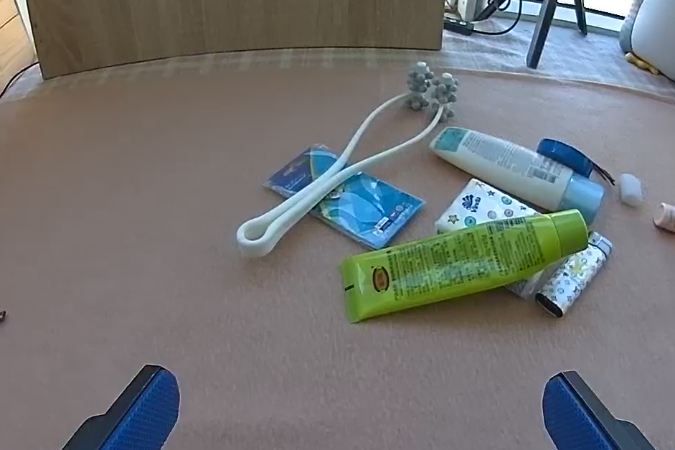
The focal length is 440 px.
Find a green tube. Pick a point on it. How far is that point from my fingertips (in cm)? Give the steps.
Where the fingertips would meet: pixel (361, 354), depth ≈ 13.1 cm
Green tube: pixel (480, 257), depth ≈ 26.2 cm
Forward = object depth - fingertip depth = 26.2 - 13.1 = 13.1 cm
Right of the fingertips ≈ 7.2 cm
Down from the fingertips ≈ -2.4 cm
Distance = √(forward² + right² + down²) = √(13.1² + 7.2² + (-2.4)²) = 15.1 cm
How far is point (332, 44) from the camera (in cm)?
48.9
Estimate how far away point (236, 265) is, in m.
0.293
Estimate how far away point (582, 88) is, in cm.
45.4
